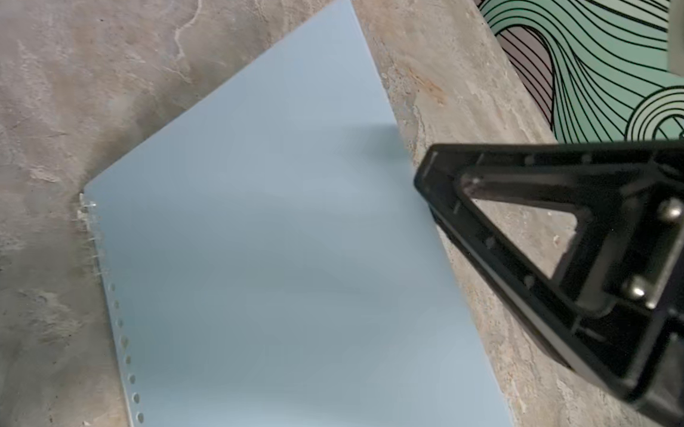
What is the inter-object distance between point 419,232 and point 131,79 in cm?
24.1

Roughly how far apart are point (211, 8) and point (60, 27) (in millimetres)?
103

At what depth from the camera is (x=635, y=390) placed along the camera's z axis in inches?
3.61

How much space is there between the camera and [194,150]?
0.204 metres

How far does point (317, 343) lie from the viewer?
0.152 m

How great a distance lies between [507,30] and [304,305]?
20.42 inches

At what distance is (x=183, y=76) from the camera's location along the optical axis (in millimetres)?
303

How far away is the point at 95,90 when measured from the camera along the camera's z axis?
275mm

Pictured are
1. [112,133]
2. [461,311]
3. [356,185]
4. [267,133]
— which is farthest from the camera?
[112,133]

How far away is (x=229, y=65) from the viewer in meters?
0.320

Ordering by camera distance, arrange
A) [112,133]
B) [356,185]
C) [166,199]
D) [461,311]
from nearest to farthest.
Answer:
[461,311] < [356,185] < [166,199] < [112,133]

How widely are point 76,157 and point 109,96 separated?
0.045 m

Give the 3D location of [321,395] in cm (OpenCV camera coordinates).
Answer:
(-0.7, 6.4, 14.9)

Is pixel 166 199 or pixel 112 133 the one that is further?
pixel 112 133

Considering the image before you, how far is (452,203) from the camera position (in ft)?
0.420

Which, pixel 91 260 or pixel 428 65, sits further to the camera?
pixel 428 65

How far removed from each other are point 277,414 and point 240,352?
2.9cm

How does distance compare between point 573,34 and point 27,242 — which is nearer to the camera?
point 27,242

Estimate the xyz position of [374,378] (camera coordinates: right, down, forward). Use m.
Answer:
(0.012, 0.055, 0.140)

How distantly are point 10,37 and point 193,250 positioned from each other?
0.637ft

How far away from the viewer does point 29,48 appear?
0.270 metres

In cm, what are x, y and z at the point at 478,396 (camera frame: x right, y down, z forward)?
(4.5, 5.6, 12.6)

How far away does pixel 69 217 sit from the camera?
0.793ft
